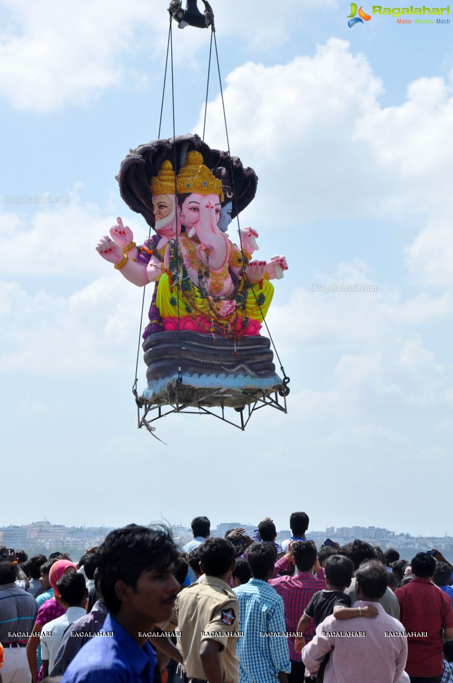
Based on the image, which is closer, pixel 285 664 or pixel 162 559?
pixel 162 559

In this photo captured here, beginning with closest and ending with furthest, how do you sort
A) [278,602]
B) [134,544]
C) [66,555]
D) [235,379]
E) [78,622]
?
[134,544], [78,622], [278,602], [66,555], [235,379]

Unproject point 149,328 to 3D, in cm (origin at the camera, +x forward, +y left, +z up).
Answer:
(1080, 112, 19)

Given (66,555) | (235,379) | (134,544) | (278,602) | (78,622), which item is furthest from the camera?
(235,379)

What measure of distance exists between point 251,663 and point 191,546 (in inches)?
93.8

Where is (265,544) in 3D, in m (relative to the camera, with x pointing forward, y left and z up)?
(5.13, -0.26, -1.39)

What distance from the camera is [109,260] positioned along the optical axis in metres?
10.7

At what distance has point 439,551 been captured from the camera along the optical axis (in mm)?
7895

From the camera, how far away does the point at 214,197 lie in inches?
443

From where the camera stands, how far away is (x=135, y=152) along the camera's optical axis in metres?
10.7

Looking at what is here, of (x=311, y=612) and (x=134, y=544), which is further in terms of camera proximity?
(x=311, y=612)

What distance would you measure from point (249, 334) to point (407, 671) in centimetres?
611

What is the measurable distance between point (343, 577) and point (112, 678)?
286cm

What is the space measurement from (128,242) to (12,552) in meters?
4.58

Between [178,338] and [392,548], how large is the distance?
13.2ft

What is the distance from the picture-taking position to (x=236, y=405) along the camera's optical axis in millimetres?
11445

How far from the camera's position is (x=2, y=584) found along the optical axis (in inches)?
242

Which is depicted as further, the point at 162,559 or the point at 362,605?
the point at 362,605

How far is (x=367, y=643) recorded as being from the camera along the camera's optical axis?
175 inches

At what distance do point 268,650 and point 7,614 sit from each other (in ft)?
7.35

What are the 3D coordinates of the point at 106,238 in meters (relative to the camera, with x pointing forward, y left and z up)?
(10.69, 1.73, 1.48)

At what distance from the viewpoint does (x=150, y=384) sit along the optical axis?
35.3 feet

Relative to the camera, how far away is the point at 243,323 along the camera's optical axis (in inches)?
441
